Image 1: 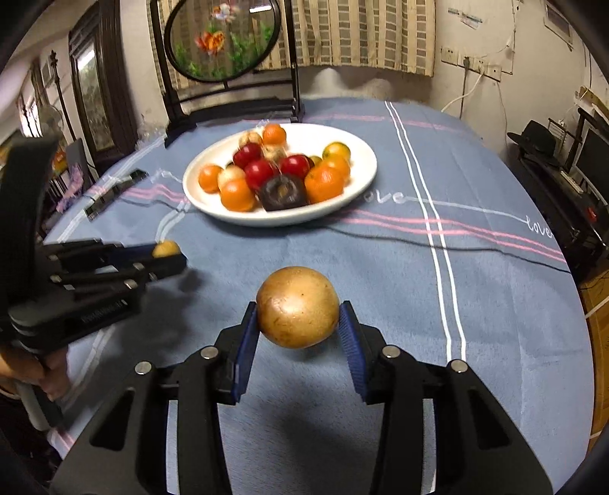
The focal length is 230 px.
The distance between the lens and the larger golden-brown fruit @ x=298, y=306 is 110 millimeters.
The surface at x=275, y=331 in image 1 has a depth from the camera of 110 millimeters.
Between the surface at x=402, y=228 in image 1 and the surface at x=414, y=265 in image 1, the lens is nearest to the surface at x=414, y=265 in image 1.
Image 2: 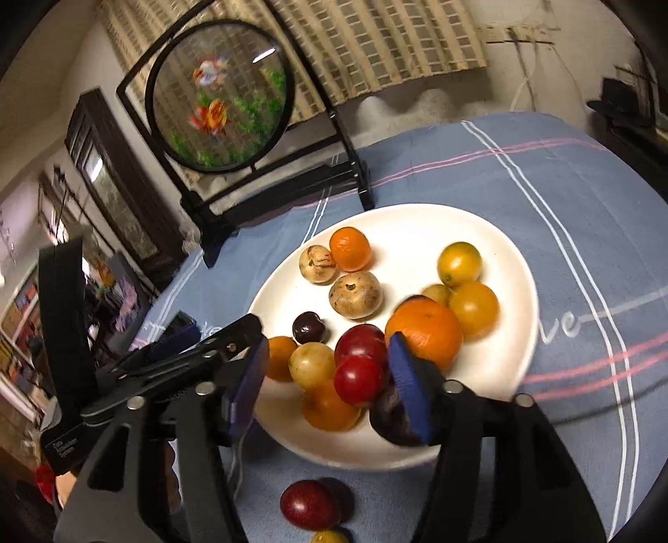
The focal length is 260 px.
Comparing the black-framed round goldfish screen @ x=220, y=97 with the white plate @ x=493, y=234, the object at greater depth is the black-framed round goldfish screen.
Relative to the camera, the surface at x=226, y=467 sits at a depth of 169 millimeters.
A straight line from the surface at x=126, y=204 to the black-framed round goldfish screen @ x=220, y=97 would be 1373 millimeters long.
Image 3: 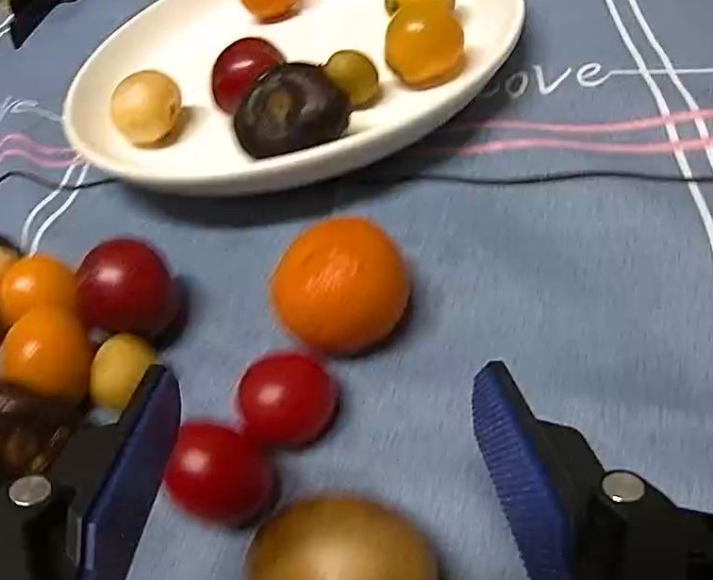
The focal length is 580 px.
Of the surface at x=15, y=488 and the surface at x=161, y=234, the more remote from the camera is the surface at x=161, y=234.
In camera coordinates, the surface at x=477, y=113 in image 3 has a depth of 247 millimeters.
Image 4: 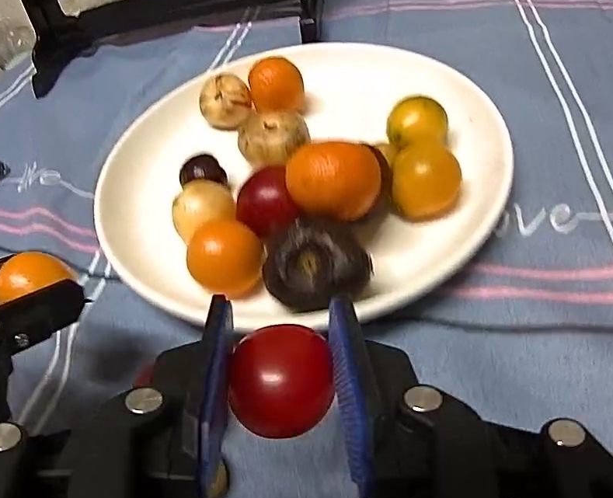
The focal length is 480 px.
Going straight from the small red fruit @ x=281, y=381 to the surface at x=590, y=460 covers 69 millimeters.
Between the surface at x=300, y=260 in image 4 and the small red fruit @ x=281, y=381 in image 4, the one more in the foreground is the small red fruit @ x=281, y=381 in image 4.
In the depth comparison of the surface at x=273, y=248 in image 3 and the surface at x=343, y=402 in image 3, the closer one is the surface at x=343, y=402 in image 3.
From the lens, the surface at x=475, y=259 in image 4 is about 237 millimeters away.
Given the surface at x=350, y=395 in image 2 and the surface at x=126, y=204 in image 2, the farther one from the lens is the surface at x=126, y=204 in image 2.
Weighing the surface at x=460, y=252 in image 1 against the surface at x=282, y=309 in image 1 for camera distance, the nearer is the surface at x=282, y=309 in image 1.
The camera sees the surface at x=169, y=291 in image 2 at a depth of 473 millimeters.
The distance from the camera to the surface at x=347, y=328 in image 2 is 227 millimeters.
